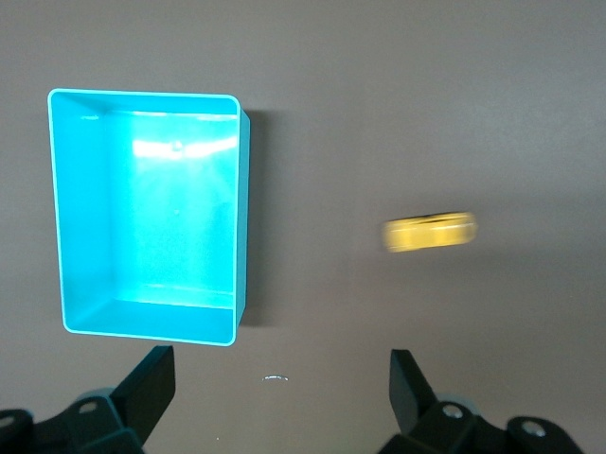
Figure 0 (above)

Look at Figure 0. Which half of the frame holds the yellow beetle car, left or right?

right

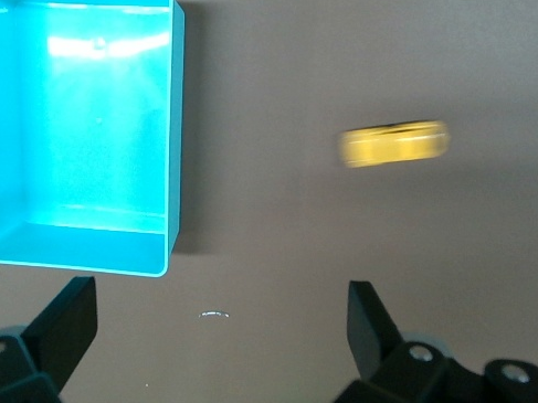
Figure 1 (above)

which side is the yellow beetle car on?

right

